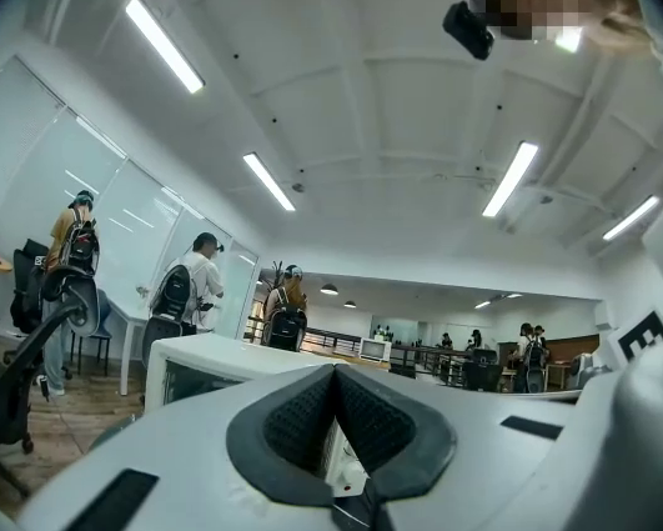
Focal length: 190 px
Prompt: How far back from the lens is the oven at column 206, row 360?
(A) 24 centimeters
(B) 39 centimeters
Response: (A) 24 centimeters

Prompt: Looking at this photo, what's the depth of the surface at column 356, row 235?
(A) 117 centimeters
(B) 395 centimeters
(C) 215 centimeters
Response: (B) 395 centimeters

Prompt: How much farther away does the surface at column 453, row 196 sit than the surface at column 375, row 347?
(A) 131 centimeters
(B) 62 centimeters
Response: (B) 62 centimeters

